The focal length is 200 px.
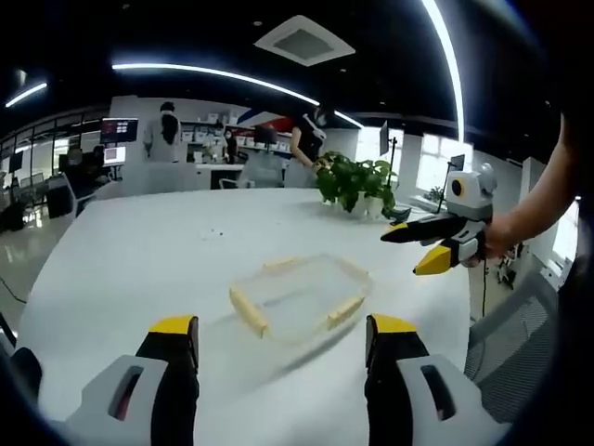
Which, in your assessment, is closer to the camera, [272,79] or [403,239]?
[403,239]

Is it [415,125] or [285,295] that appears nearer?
[285,295]

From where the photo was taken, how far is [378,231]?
0.697 m

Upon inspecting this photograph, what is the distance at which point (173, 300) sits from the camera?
9.56 inches

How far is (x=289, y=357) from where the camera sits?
0.195 m

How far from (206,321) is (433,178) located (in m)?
5.536

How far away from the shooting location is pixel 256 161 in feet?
8.765

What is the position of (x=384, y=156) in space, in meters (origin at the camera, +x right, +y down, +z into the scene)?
(1.162, -0.865, 2.184)

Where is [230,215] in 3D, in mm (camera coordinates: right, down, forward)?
(-214, -36, 661)

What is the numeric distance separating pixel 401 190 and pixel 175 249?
17.768 ft

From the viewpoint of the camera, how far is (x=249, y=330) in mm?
226

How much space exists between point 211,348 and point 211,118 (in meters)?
5.294

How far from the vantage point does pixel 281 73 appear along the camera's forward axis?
118.70 inches

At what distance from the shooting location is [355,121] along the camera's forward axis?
497.6 centimetres

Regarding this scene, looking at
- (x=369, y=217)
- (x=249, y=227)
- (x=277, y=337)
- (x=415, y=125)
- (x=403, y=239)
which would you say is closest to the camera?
(x=277, y=337)

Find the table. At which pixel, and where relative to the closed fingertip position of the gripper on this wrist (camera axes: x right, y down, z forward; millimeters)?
[139,251], offset (-340, 8, 218)

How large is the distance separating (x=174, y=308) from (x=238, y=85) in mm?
4849

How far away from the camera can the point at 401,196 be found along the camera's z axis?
470.0cm
